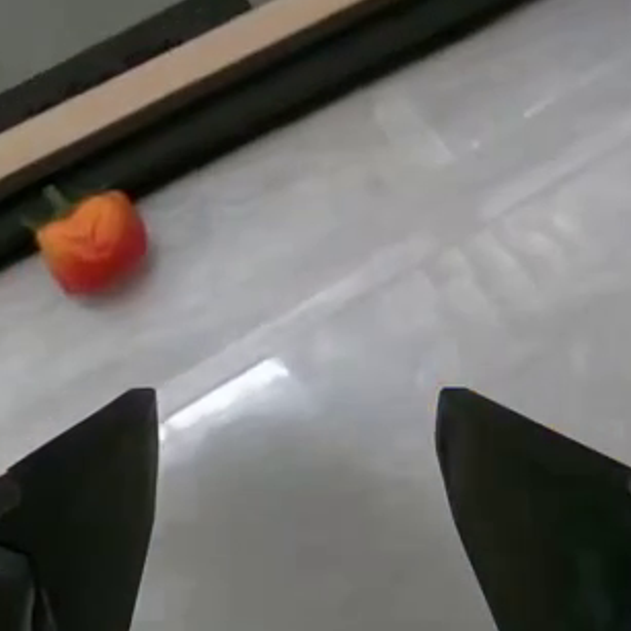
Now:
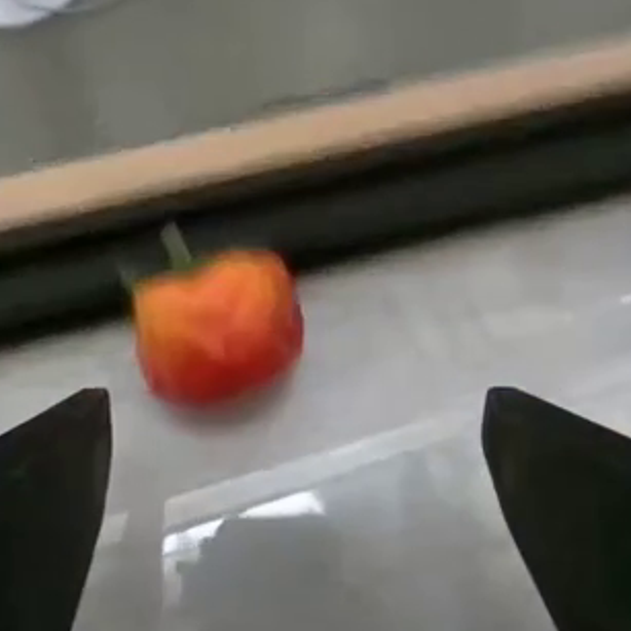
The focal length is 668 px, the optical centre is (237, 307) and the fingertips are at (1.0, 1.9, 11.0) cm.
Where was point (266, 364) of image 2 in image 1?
[125, 259]
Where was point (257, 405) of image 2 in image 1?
[135, 284]
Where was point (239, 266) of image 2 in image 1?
[94, 205]
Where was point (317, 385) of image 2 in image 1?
[189, 263]
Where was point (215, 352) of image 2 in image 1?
[92, 259]
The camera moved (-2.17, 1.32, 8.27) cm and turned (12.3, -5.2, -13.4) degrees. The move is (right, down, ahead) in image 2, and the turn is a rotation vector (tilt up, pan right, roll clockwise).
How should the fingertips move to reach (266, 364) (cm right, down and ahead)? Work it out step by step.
Match in image 1: (125, 259)
Lens distortion: small
Without the rotation = (125, 259) rotated by (-12.3, 5.2, 13.4) degrees = (183, 384)
Shift in x = 183 - 266 = -83 px
Pixels from centre = 183 - 237 = -54 px
Depth = (focal length * move right - pixels from centre * move ahead) / shift = (668 * (-2.17) - (-54) * 8.27) / (-83) = (-1449.56 - (-446.58)) / (-83) = -1002.98 / (-83) = 12.1 cm
Right of the camera = (x - centre x) * depth / focal length = (266 - 237) * 12.1 / 668 = 0.5 cm
Down from the camera = (y - centre y) * depth / focal length = (364 - 307) * 12.1 / 668 = 1.0 cm
From the fingertips = (right, down, depth) - fingertips = (0.5, 1.0, 12.1) - (1.0, 1.9, 11.0) = (-0.5, -0.9, 1.1) cm
Between the fingers? maybe
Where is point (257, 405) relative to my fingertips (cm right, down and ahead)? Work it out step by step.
Match in image 1: (135, 284)
Lens distortion: small
Without the rotation = (135, 284) rotated by (-12.3, 5.2, 13.4) degrees = (186, 411)
Shift in x = 186 - 257 = -71 px
Pixels from centre = 186 - 237 = -51 px
Depth = (focal length * move right - pixels from centre * move ahead) / shift = (668 * (-2.17) - (-51) * 8.27) / (-71) = (-1449.56 - (-421.77)) / (-71) = -1027.79 / (-71) = 14.5 cm
Right of the camera = (x - centre x) * depth / focal length = (257 - 237) * 14.5 / 668 = 0.4 cm
Down from the camera = (y - centre y) * depth / focal length = (405 - 307) * 14.5 / 668 = 2.1 cm
From the fingertips = (right, down, depth) - fingertips = (0.4, 2.1, 14.5) - (1.0, 1.9, 11.0) = (-0.6, 0.2, 3.5) cm
Between the fingers? no
